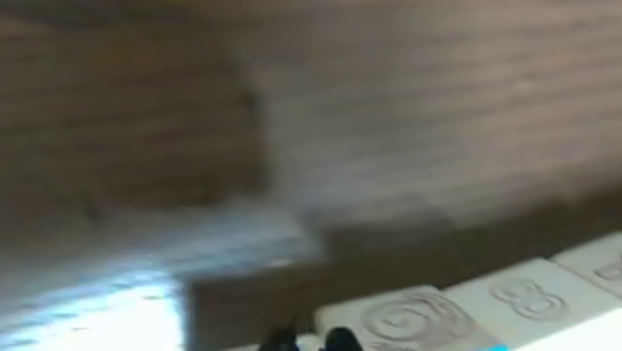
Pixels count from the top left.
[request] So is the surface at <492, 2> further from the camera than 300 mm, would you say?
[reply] Nope.
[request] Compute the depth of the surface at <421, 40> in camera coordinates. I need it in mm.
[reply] 127 mm.
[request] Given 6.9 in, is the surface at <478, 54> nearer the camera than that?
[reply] Yep.
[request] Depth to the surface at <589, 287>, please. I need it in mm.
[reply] 130 mm.
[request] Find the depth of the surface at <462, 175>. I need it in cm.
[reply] 13.7 cm.
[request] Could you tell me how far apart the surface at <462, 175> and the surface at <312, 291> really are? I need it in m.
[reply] 0.044 m.
